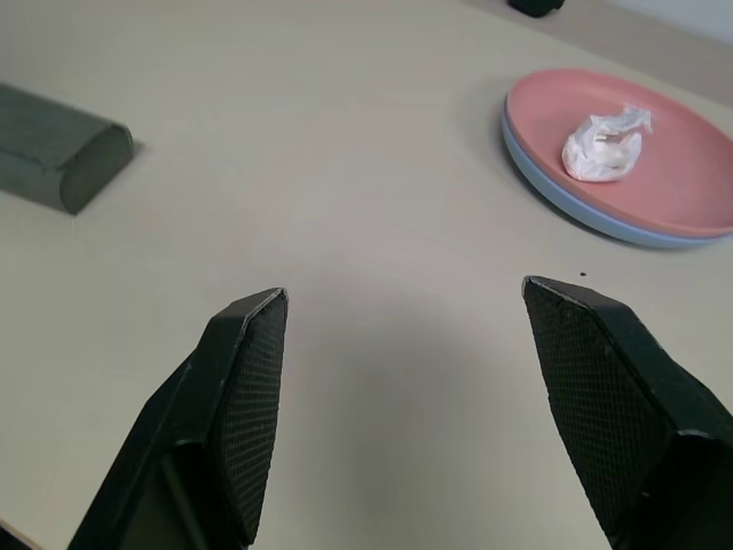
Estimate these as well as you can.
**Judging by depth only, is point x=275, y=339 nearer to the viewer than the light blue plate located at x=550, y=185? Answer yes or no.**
yes

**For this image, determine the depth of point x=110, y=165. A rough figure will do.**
26 cm

